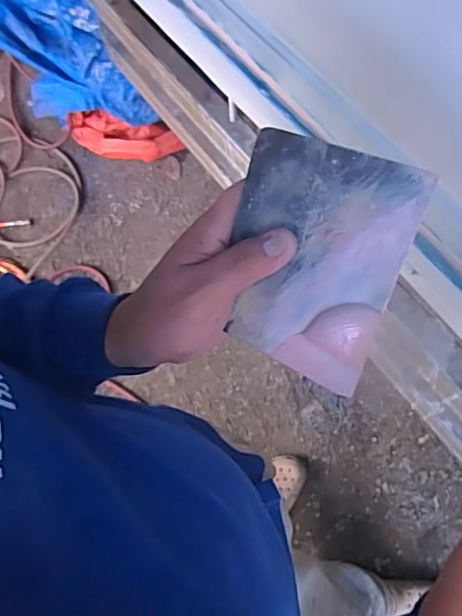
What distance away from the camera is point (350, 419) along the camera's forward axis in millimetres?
1428

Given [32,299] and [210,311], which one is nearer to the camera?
[210,311]

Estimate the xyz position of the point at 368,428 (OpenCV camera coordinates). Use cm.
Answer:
(38.0, 31.7, 141.7)

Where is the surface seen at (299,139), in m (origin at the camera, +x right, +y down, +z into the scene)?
(0.037, -0.090, 0.270)

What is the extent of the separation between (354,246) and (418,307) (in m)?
0.481

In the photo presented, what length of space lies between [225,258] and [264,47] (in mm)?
321

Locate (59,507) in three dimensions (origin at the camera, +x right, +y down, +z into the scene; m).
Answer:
(-0.085, 0.102, 0.310)

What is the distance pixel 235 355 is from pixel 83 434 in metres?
1.195

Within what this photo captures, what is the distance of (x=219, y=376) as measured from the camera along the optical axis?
1530mm

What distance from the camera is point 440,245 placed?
1.469 ft

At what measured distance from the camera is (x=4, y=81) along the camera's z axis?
213.5 cm

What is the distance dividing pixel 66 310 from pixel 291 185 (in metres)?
0.172

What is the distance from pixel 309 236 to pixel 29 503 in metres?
0.197

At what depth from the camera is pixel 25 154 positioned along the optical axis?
6.268 ft

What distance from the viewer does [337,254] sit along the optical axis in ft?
0.942

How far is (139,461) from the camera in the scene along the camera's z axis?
0.361 metres

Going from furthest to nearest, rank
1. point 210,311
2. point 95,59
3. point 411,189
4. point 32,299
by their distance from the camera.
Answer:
point 95,59, point 32,299, point 210,311, point 411,189

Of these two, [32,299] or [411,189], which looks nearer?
[411,189]

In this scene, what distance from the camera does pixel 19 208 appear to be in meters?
1.841

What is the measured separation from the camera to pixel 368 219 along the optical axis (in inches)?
10.66

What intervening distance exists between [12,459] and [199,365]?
124.7 centimetres

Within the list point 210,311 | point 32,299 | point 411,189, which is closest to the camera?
point 411,189
